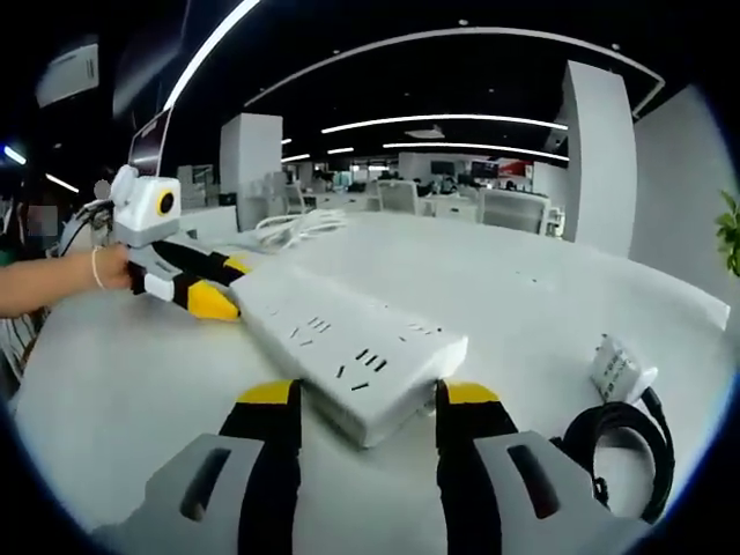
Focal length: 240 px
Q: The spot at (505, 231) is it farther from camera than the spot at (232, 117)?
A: no
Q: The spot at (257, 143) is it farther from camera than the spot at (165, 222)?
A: yes
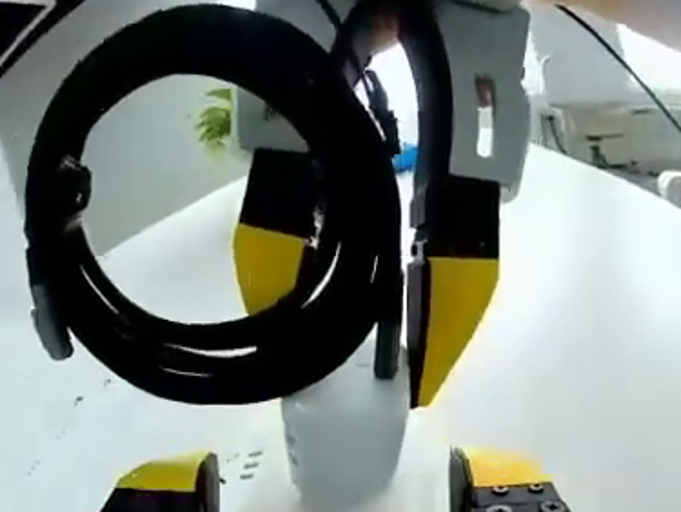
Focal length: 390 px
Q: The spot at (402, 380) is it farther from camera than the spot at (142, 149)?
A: no
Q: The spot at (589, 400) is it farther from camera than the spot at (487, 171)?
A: yes
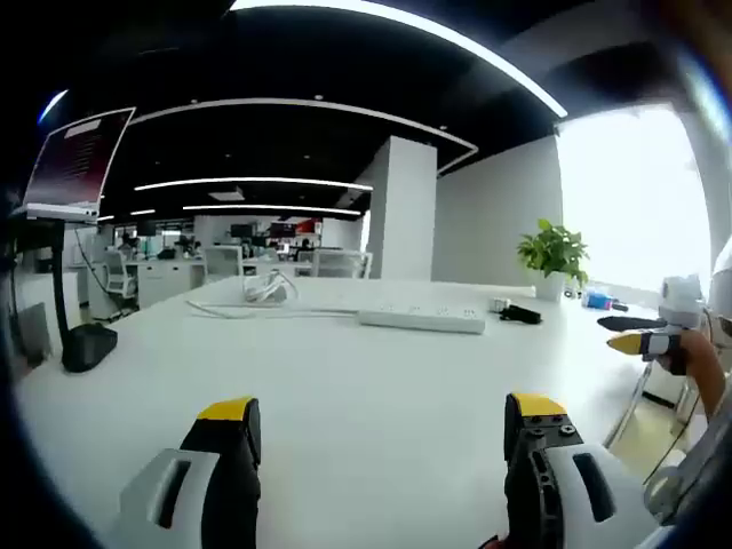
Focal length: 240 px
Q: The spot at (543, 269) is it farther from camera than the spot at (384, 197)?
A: no
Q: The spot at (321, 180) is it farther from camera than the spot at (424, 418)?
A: yes
